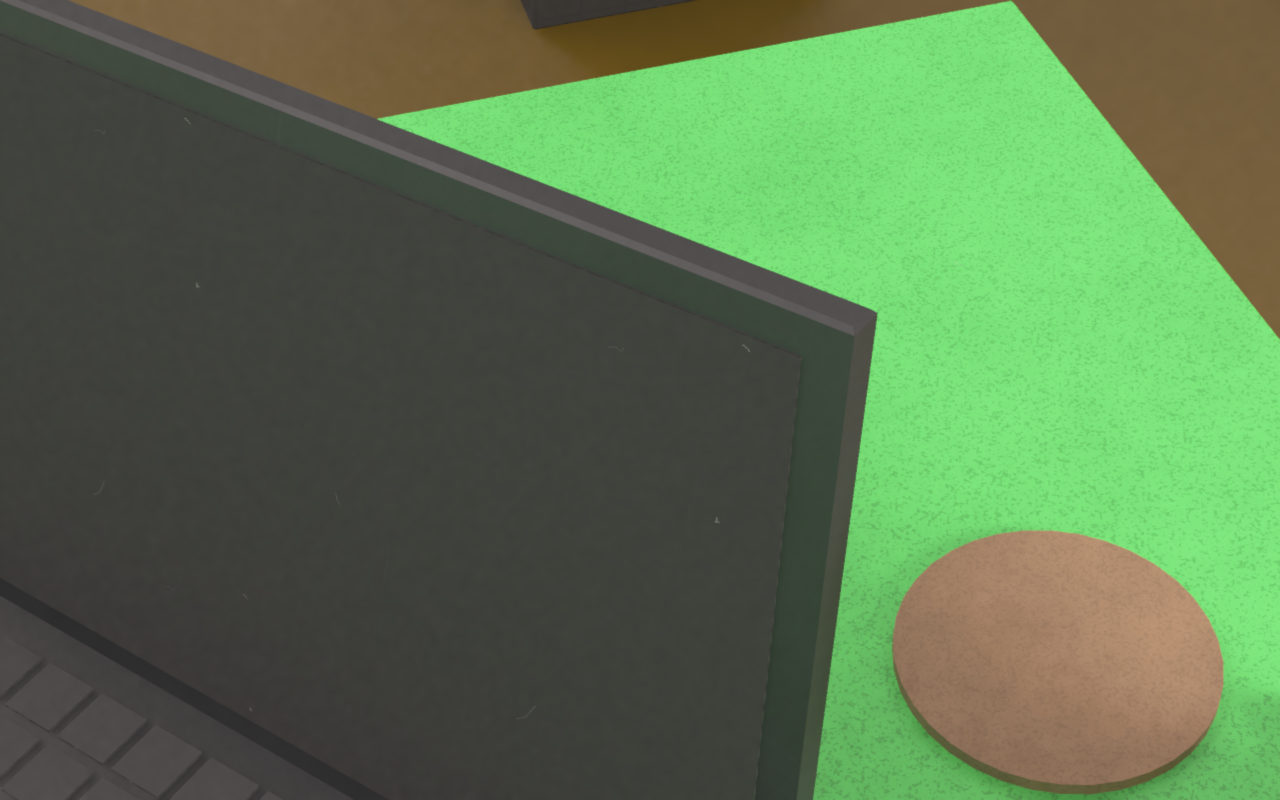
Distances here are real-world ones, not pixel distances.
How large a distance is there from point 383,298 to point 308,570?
0.089 meters

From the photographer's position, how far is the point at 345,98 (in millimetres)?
2230

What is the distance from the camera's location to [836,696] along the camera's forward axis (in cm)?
51.2

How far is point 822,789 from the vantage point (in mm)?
491

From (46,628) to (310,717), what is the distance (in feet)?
0.317

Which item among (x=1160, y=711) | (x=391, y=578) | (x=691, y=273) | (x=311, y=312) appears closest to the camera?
(x=691, y=273)

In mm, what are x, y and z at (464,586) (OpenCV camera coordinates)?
(-37, 39, 407)

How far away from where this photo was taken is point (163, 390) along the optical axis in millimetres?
433

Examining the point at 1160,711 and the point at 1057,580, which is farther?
the point at 1057,580

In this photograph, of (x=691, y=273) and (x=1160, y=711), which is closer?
(x=691, y=273)

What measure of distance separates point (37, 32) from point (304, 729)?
178 millimetres

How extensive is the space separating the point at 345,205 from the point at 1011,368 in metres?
0.291

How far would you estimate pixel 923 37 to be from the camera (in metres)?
0.736

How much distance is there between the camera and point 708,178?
0.676 m

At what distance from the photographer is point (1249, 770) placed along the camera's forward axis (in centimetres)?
49.1

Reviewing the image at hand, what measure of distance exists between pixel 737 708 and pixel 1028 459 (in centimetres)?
22.2

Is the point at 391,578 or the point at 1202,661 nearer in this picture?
the point at 391,578

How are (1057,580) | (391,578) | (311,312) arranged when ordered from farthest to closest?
(1057,580), (391,578), (311,312)

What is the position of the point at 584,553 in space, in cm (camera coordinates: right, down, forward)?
(-1.1, 3.0, 37.9)

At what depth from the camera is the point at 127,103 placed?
0.388 meters

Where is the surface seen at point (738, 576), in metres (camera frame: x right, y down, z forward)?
(0.018, 0.032, 0.357)

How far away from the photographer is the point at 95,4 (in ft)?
7.854

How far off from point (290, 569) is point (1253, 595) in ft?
0.864
